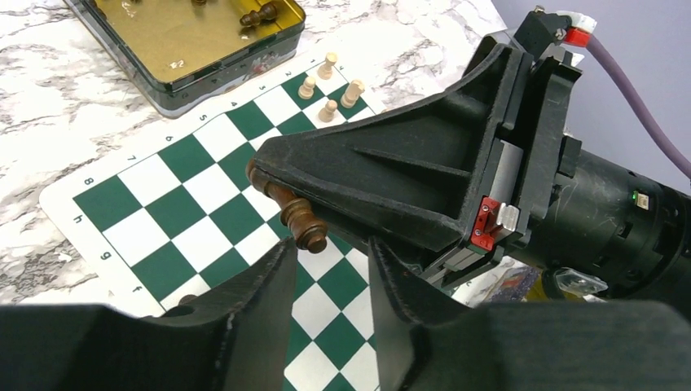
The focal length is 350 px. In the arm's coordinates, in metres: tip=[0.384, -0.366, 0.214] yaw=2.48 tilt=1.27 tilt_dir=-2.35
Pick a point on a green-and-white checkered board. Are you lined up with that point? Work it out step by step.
Green-and-white checkered board: at (164, 217)
Where the gripper would land if it went straight down: (265, 295)
Gap right in the picture ~ -0.093 m
Gap up in the picture ~ 0.062 m
Picture right, in the arm's axes = (cos(yaw), sin(yaw)) = (cos(2.48), sin(2.48)) = (-0.789, 0.614)
Picture up, in the arm's axes = (-sin(yaw), cos(yaw)) = (-0.614, -0.789)
Move = gap right * picture right + gap up * picture up = -0.093 * (-0.789, 0.614) + 0.062 * (-0.614, -0.789) = (0.035, -0.106) m
Goal = tip + move = (0.384, -0.366) + (0.035, -0.106) = (0.419, -0.472) m
Distance to move = sqrt(0.035**2 + (-0.106)**2) = 0.112 m
Lined up (within 0.02 m)? 0.112 >= 0.02, so no
